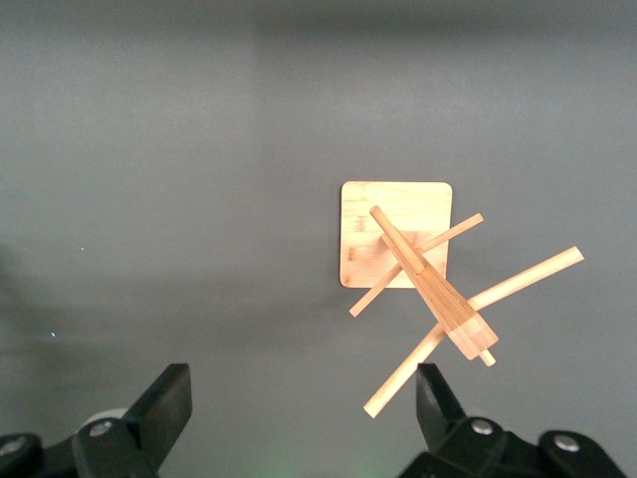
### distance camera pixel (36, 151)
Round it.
Approx. 56 centimetres.

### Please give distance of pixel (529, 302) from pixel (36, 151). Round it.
Approx. 78 centimetres.

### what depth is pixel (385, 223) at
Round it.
Approx. 34 centimetres.

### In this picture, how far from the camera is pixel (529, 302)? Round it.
Approx. 60 centimetres.

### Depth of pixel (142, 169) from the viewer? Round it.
Approx. 57 centimetres.

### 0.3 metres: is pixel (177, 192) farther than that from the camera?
Yes.

